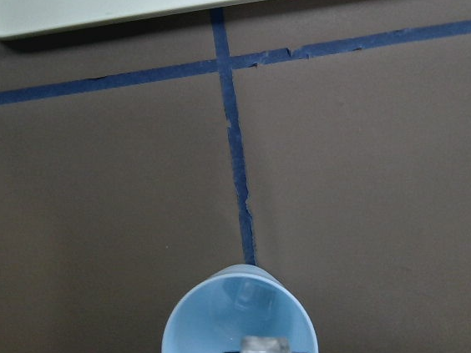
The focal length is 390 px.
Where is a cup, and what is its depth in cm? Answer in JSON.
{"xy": [240, 302], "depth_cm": 26.4}
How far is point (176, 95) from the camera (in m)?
0.284
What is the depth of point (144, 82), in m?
0.285
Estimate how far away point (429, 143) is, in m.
0.274
